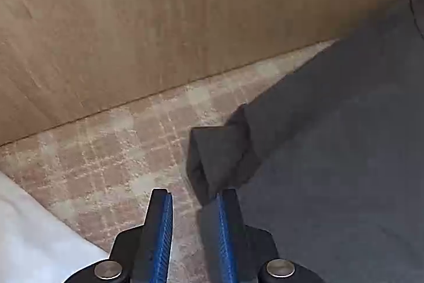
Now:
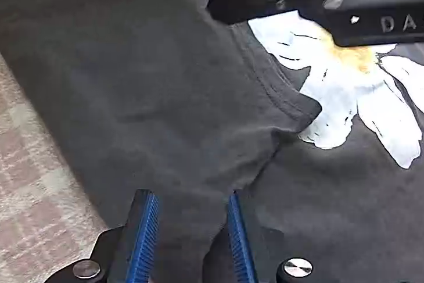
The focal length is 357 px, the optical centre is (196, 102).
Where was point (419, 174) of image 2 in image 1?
out of view
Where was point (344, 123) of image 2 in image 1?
out of view
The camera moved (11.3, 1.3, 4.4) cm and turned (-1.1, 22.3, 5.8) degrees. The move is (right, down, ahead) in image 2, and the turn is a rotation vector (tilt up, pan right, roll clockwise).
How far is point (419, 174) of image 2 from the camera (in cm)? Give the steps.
Match in image 1: out of view, so can't triangulate
Estimated depth ≈ 21.6 cm
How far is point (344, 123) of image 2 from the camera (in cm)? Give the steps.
Match in image 1: out of view, so can't triangulate
Estimated depth ≈ 21.5 cm
